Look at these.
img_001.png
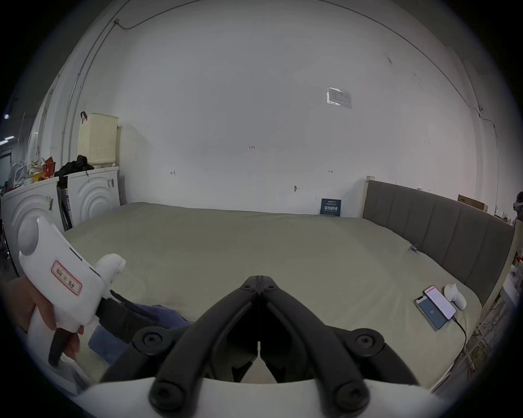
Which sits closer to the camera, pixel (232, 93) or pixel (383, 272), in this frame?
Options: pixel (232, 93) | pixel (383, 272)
pixel (383, 272)
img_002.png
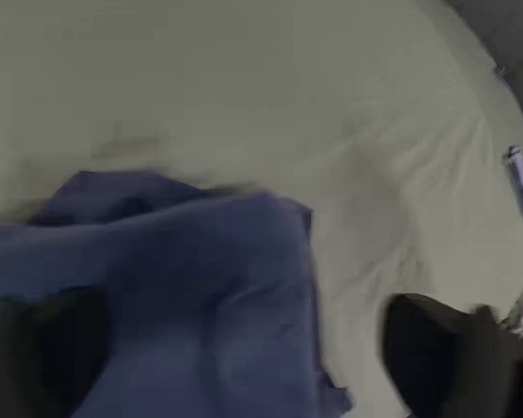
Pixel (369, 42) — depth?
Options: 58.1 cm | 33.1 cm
33.1 cm
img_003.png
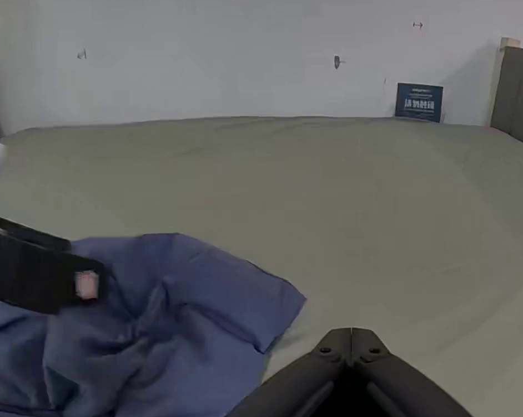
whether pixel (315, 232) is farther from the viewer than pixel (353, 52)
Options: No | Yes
No
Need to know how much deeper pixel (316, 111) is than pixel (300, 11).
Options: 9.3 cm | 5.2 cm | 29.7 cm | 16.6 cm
16.6 cm
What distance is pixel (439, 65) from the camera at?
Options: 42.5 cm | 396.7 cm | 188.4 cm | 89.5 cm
89.5 cm
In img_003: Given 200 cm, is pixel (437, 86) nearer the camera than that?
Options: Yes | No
Yes
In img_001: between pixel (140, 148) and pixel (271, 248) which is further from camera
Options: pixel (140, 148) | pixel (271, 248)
pixel (140, 148)
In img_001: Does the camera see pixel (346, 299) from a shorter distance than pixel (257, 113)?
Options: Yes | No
Yes
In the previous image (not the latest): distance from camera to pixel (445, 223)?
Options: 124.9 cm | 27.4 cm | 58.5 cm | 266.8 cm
27.4 cm
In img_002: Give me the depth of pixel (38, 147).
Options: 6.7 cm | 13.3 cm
13.3 cm
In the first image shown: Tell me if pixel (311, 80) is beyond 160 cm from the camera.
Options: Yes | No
No
